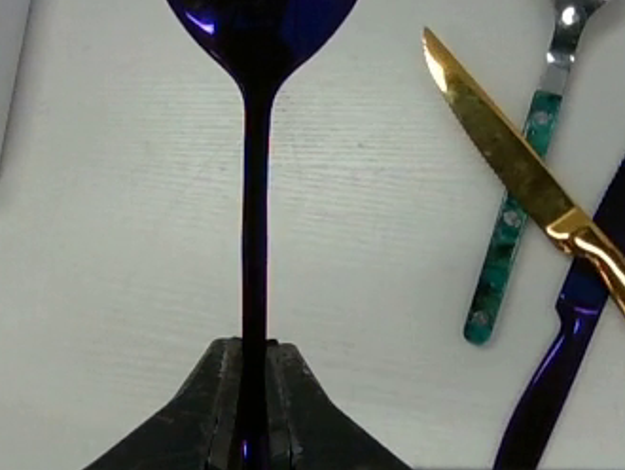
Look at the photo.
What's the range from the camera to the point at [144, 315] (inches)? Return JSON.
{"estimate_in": 14.9}
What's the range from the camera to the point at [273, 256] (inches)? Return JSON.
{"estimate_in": 14.4}
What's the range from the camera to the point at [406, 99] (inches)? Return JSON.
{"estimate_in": 14.2}
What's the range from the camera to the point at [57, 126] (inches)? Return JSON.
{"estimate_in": 15.9}
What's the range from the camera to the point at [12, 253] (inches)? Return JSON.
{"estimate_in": 15.8}
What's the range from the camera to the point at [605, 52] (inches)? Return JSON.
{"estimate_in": 13.5}
